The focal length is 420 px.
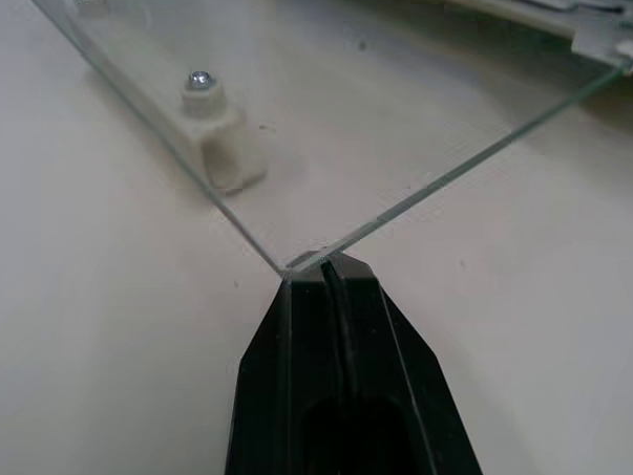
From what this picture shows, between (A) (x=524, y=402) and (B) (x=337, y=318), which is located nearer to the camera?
(B) (x=337, y=318)

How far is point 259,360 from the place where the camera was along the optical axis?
0.07 meters

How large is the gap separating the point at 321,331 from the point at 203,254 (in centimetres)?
6.1

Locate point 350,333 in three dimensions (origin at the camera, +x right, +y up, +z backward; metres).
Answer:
(0.005, -0.015, -0.066)

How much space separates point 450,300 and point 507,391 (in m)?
0.03

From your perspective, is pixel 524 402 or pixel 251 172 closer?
pixel 524 402

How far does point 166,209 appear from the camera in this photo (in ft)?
0.42

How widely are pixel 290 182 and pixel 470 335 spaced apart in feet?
0.21

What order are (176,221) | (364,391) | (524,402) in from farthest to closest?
(176,221)
(524,402)
(364,391)

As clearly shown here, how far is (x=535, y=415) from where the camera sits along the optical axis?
3.49 inches

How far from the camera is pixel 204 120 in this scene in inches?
5.16

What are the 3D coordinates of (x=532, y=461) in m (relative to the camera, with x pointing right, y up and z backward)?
(0.043, -0.045, -0.083)

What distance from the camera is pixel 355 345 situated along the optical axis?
6.5 cm

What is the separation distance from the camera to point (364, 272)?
0.08 m

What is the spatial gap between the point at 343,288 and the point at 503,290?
0.06m

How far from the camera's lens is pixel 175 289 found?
113 mm

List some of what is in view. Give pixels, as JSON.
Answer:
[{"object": "glass door", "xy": [373, 123]}]

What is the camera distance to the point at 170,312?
0.11 m
